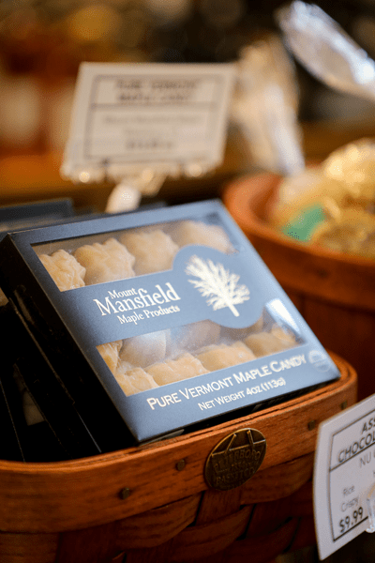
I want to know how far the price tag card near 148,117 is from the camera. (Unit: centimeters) From the lens, the price tag card near 148,117 is about 47.9 centimeters away.
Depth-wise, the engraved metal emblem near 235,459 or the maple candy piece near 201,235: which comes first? Of the engraved metal emblem near 235,459 and the maple candy piece near 201,235, the one in front from the camera's view is the engraved metal emblem.
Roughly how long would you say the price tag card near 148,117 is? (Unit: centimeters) At full length, the price tag card near 148,117 measures close to 9.3 centimeters.
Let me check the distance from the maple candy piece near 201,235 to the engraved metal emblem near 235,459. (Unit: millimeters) The real-world distance between the maple candy piece near 201,235 and the engraved metal emblem near 235,459 is approximately 105 millimeters.
